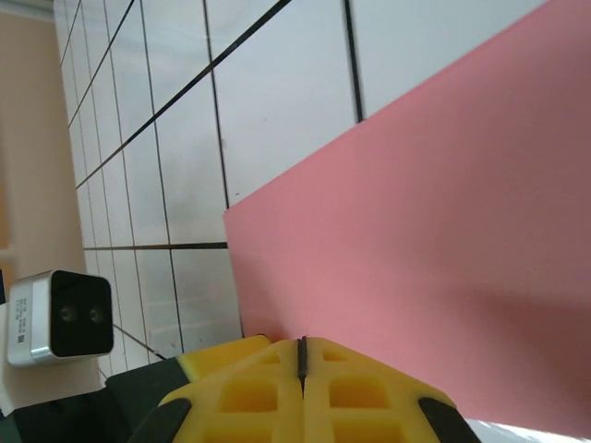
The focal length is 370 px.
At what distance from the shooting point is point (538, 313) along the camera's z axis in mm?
88

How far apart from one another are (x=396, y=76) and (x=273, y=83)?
65 mm

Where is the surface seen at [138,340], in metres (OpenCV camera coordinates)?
(-0.165, 0.121, 0.384)

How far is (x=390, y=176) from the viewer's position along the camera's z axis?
0.118 m

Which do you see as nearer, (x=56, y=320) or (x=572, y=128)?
(x=572, y=128)

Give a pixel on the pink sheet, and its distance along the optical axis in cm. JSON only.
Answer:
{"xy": [433, 249], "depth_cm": 10.9}

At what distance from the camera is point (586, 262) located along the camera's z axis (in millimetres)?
80

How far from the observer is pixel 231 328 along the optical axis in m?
0.215

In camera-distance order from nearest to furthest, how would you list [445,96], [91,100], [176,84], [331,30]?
[445,96], [331,30], [176,84], [91,100]

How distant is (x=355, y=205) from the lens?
0.428ft

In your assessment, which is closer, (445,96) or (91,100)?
(445,96)

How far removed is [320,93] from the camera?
0.453 feet

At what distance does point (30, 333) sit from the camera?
0.541 feet

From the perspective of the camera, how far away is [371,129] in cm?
12.2

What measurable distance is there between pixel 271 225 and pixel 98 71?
35.6 centimetres

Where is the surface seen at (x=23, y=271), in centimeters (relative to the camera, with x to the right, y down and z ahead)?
(-43.4, 7.4, 57.7)

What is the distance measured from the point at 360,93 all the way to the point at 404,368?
0.094 metres

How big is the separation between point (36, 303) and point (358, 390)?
0.166 m
